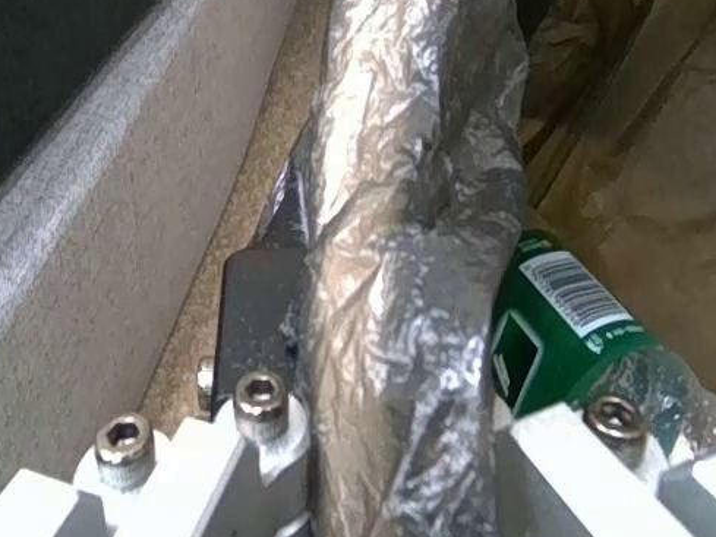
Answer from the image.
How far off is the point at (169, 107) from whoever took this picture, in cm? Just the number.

58.1

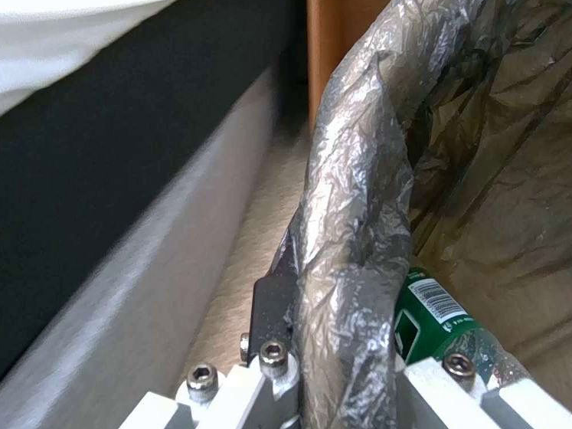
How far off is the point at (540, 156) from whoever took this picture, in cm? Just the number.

21.8

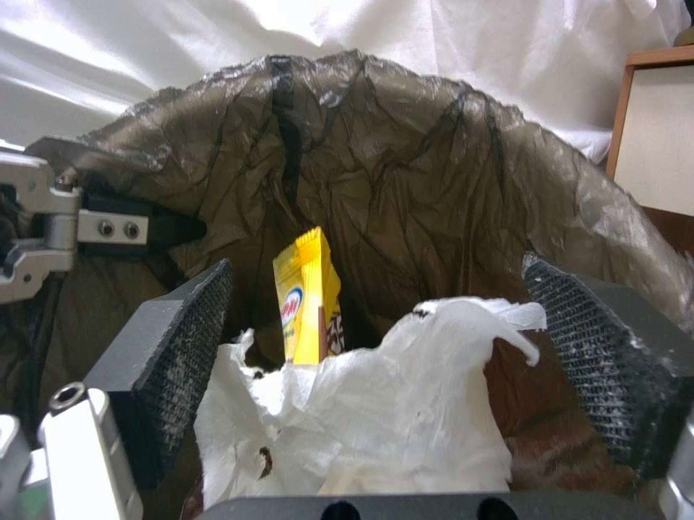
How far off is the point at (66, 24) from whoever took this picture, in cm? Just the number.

30.8

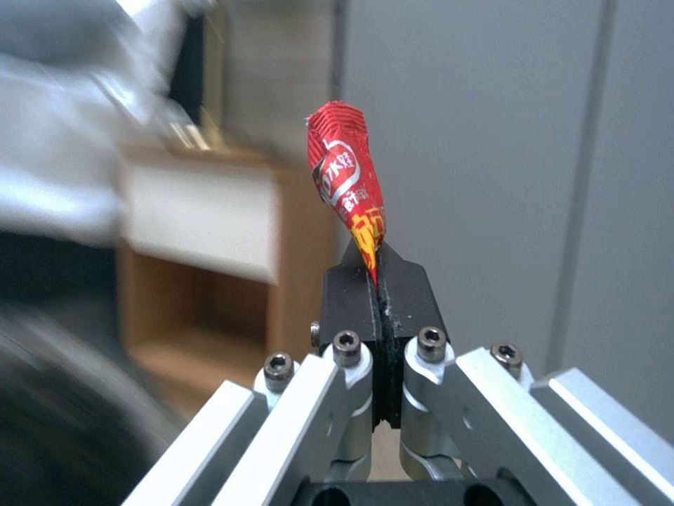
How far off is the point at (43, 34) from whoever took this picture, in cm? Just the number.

62.0

